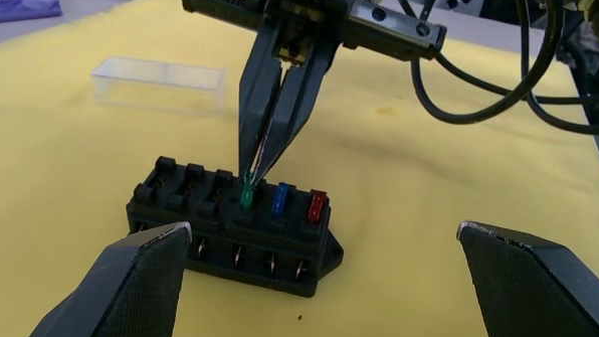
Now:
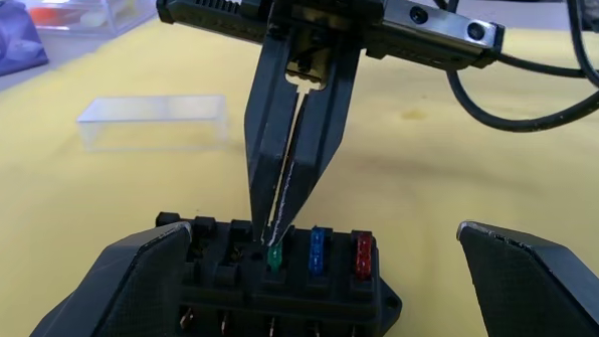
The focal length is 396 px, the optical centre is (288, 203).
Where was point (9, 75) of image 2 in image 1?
[23, 22]
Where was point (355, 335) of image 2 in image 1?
[301, 267]
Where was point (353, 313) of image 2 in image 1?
[301, 249]
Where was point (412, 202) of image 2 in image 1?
[369, 181]
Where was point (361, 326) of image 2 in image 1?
[306, 261]
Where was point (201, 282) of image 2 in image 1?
[187, 212]
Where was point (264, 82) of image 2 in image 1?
[257, 63]
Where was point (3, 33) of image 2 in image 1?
out of view
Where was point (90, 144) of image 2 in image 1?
[100, 96]
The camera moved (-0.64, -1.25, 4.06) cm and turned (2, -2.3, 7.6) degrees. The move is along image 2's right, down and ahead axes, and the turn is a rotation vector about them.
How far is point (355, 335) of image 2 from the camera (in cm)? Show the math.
Same point in image 1: (301, 267)
Lens distortion: small
Without the rotation = (301, 267) rotated by (-2, 2.3, -7.6) degrees = (326, 278)
Parallax in y = 278 - 335 = -57 px
Pixels from centre = 278 - 203 = 75 px
Depth = (focal length · move down - pixels from centre · move ahead) / parallax = (396 · (-1.25) - 75 · 4.06) / (-57) = (-495 - 304.5) / (-57) = -799.5 / (-57) = 14.0 cm
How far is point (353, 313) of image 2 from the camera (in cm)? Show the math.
Same point in image 1: (301, 249)
Lens distortion: small
Without the rotation = (301, 249) rotated by (-2, 2.3, -7.6) degrees = (324, 260)
Parallax in y = 260 - 313 = -53 px
Pixels from centre = 260 - 203 = 57 px
Depth = (focal length · move down - pixels from centre · move ahead) / parallax = (396 · (-1.25) - 57 · 4.06) / (-53) = (-495 - 231.42) / (-53) = -726.42 / (-53) = 13.7 cm
